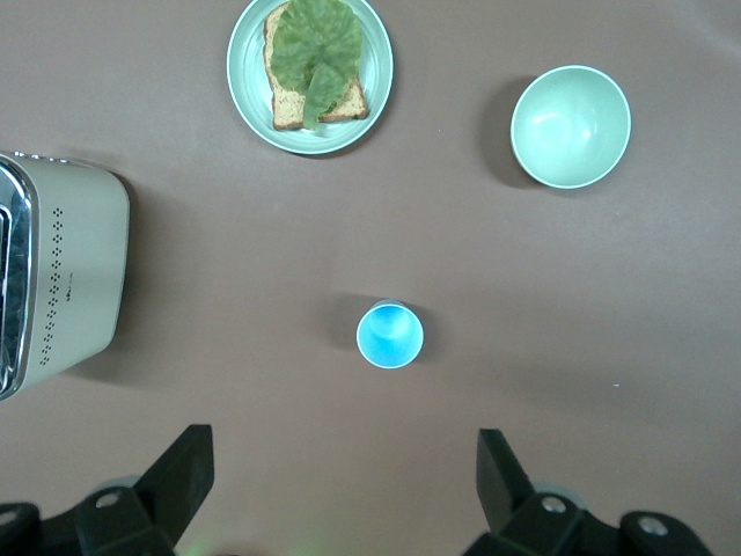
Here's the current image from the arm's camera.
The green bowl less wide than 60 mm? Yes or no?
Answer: no
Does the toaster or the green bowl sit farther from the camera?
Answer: As for the toaster and the green bowl, the farther away is the green bowl.
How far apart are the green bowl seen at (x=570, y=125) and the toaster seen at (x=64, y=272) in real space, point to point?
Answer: Going straight from the green bowl to the toaster covers 599 mm.
